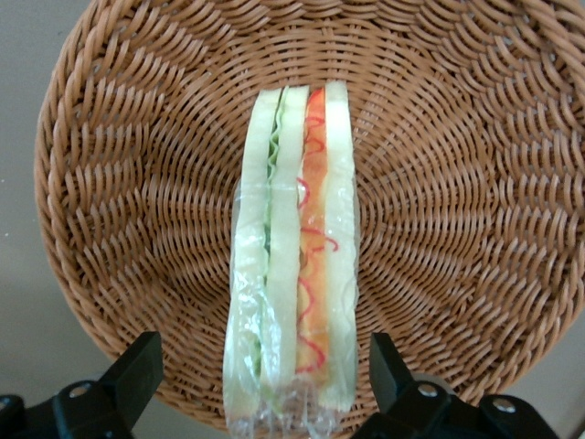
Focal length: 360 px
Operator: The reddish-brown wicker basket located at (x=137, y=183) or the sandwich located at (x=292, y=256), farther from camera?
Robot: reddish-brown wicker basket
